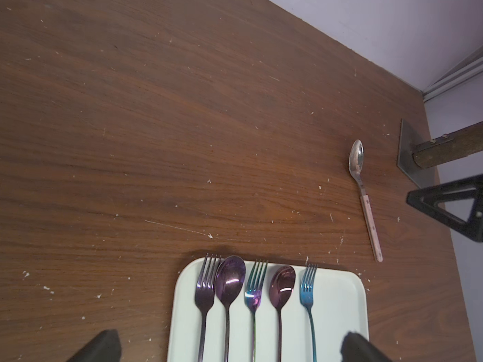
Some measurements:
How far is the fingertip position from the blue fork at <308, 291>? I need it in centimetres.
28.8 cm, roughly.
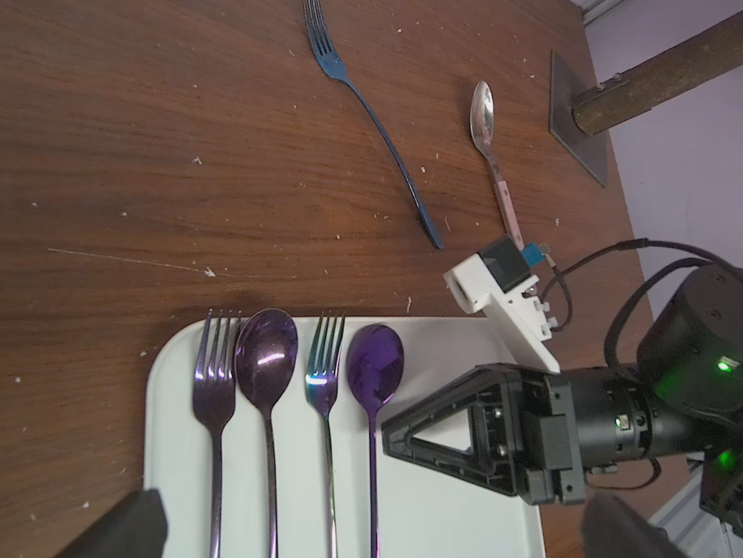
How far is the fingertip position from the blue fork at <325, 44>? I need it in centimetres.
37.3 cm, roughly.
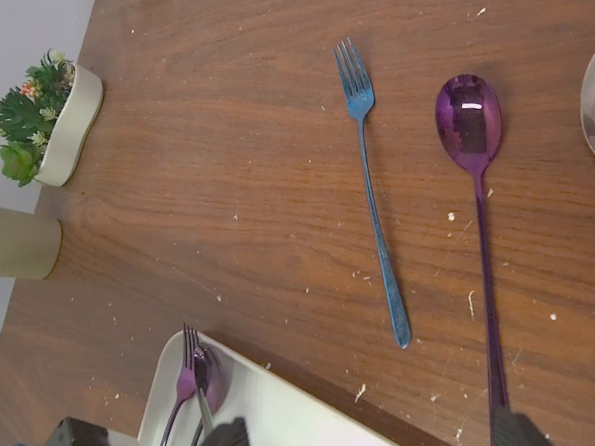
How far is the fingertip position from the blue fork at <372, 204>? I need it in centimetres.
19.2 cm, roughly.
